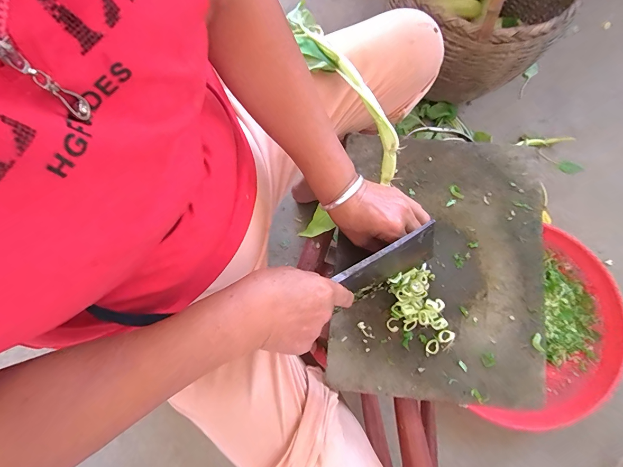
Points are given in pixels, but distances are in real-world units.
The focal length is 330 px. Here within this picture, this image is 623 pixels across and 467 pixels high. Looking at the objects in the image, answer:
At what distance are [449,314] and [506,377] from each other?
0.104 metres

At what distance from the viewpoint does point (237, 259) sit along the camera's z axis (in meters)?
0.376

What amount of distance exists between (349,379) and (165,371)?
24.6 centimetres

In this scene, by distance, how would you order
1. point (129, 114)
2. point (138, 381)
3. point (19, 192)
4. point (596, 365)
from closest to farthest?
point (19, 192) → point (129, 114) → point (138, 381) → point (596, 365)

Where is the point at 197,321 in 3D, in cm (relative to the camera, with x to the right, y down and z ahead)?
(-9.1, 7.0, 26.1)

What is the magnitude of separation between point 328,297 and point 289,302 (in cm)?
4.0

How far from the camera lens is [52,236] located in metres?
0.162

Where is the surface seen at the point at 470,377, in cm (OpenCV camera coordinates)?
(20.2, 18.3, 41.5)

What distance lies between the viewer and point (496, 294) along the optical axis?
17.13 inches

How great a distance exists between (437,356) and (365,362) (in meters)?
0.093

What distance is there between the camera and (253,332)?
274 millimetres

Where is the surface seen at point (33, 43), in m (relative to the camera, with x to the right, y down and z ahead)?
(-0.117, -0.080, 0.138)

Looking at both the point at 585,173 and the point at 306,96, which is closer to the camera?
the point at 306,96

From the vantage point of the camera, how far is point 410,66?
17.61 inches

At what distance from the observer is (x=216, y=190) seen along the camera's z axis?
0.321 m

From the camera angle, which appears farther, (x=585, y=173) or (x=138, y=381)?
(x=585, y=173)

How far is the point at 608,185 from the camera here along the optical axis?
88.7cm

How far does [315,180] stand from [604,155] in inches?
38.30

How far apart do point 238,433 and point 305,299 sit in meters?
0.188

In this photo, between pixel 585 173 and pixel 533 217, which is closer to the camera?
pixel 533 217

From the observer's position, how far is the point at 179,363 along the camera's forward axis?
0.248 metres

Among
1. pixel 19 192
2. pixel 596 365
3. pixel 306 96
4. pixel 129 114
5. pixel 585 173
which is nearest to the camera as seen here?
pixel 19 192

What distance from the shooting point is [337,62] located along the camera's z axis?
0.411 metres
